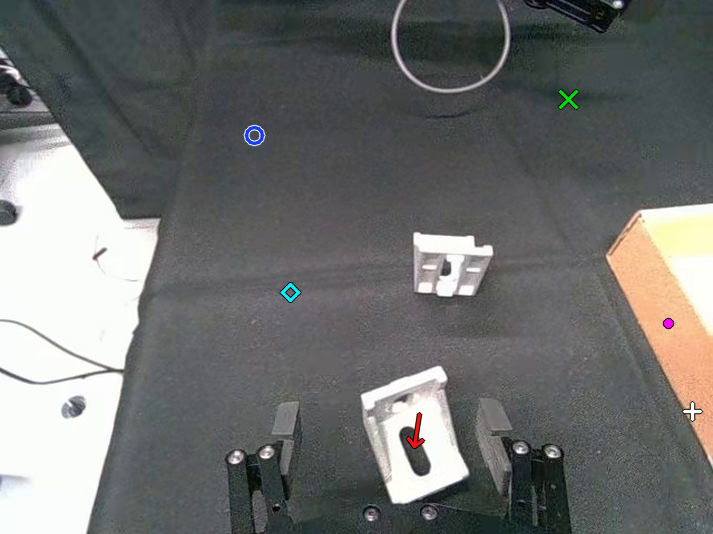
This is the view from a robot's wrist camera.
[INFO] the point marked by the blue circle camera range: 12.8 inches
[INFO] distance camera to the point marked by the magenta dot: 8.4 inches
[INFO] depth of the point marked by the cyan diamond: 9.8 inches
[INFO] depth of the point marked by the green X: 13.6 inches
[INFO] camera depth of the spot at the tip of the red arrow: 7.8 inches
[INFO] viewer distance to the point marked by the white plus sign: 8.0 inches
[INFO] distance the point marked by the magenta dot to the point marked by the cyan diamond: 7.6 inches
